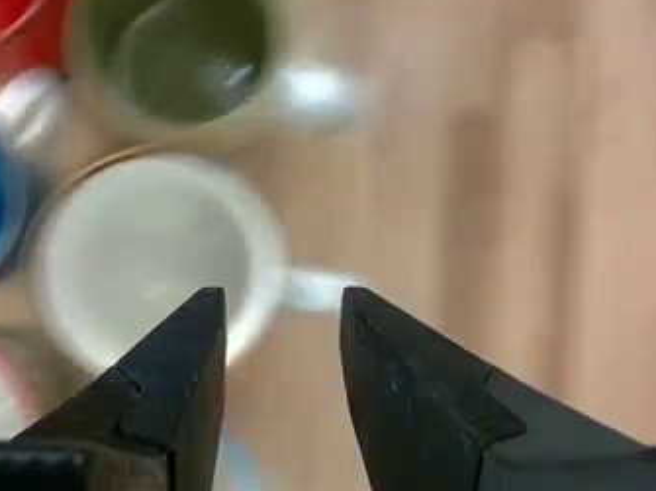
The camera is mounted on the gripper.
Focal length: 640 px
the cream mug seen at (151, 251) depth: 0.329 m
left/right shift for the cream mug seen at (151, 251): left: 0.053 m
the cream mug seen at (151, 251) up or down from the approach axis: down
